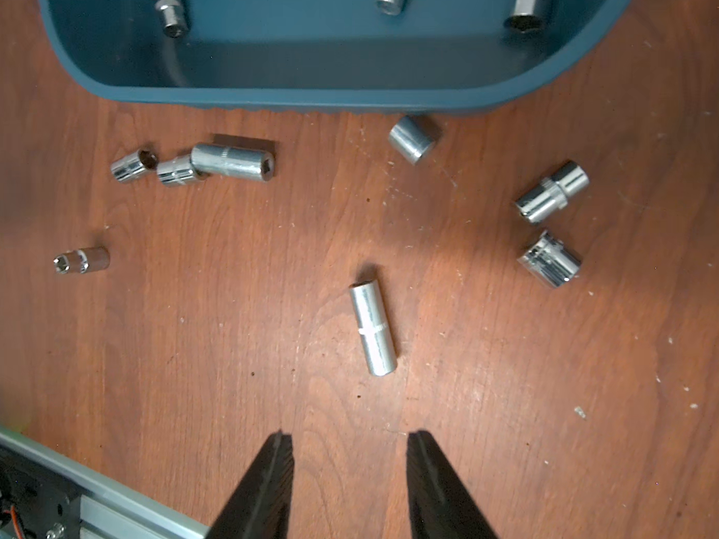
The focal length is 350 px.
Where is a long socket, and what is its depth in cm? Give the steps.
Position in the image: (372, 329)
Opposite edges: (362, 283), (386, 375)
Size in the image = sqrt((386 - 362)^2 + (375 - 283)^2) = 95 px
Real size ≈ 4.9 cm
Distance = focal length * real size / size in the image = 350 * 4.9 / 95 = 18.1 cm
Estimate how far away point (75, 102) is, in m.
0.25
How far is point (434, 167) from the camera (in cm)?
18.2
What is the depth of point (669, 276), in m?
0.16
